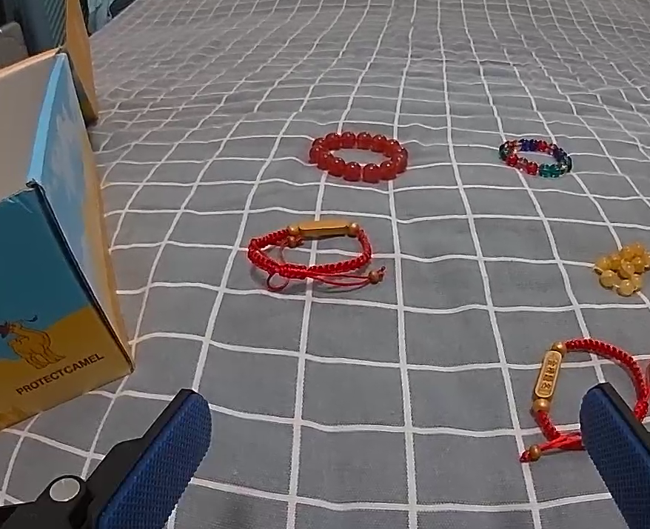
How far does the camera sit from the spot at (642, 64)?

59cm

I want to know how far the spot at (461, 152) is from the camera.

35cm

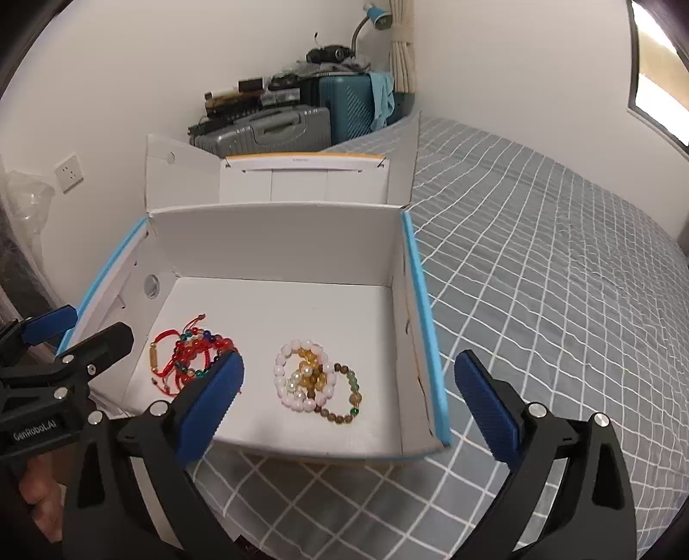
How far does the camera sit from the spot at (525, 93)?

69cm

I want to know how far the spot at (309, 216) is from the camera.

28cm

